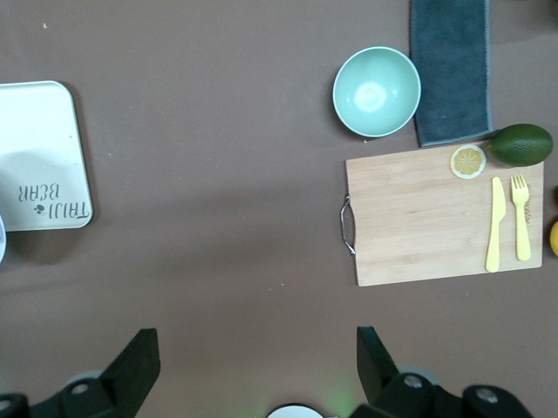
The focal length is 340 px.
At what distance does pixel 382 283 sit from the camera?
62.3cm

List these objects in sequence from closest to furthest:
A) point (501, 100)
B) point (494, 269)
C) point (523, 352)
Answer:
1. point (501, 100)
2. point (494, 269)
3. point (523, 352)

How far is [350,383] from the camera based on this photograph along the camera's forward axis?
26.81 inches

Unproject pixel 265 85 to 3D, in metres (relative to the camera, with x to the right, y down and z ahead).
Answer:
(-0.026, -0.211, 0.569)

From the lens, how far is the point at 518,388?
0.662 metres

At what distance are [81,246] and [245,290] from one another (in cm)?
33.0

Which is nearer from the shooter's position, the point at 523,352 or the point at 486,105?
the point at 486,105

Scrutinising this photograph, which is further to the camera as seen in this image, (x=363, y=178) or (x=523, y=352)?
(x=523, y=352)

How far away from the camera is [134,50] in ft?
1.865

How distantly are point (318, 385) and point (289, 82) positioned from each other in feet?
1.936

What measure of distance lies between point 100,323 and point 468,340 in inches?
28.82

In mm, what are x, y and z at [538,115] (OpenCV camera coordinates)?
(428, -158, 555)

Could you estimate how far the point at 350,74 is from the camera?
53.7cm

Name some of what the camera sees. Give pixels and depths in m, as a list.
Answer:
- wooden cutting board (441, 218): 0.591 m

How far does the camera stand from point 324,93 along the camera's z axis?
56.7 centimetres

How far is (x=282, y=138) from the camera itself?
58.7 cm

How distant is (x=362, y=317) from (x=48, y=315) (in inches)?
25.07

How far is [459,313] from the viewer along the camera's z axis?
63.5 centimetres
